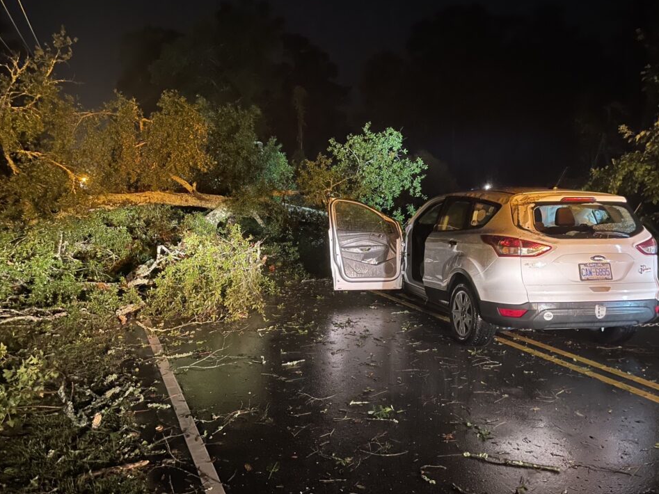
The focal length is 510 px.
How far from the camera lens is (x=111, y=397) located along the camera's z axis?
4515 millimetres

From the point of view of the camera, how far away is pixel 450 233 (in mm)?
6212

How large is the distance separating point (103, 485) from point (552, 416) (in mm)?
3307

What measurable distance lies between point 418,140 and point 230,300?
26.9 meters

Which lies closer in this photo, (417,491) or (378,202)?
(417,491)

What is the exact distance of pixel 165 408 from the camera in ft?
14.1

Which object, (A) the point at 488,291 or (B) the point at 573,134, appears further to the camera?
(B) the point at 573,134

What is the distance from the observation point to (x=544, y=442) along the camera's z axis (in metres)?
3.67

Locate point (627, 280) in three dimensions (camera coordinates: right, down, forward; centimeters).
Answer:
(294, 33, 509)

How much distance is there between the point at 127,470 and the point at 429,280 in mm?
4450

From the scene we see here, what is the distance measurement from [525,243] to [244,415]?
3.10m

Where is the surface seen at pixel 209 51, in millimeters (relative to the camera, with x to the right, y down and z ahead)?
(-7462, -12089, 31560)

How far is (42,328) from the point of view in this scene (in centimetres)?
656

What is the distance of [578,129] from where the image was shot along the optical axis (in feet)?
72.0

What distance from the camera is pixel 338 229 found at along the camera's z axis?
25.5 ft

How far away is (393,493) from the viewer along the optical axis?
3.08 metres

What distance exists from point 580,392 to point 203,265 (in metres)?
5.31

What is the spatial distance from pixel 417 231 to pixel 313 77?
1239 inches

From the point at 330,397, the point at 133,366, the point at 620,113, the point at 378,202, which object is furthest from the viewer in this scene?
the point at 620,113

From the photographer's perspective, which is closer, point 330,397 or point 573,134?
point 330,397

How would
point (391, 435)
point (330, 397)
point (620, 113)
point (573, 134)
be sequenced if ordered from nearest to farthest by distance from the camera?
point (391, 435)
point (330, 397)
point (620, 113)
point (573, 134)

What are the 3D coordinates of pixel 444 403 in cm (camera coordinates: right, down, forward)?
(98, 134, 436)

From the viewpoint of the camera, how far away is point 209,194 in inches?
495
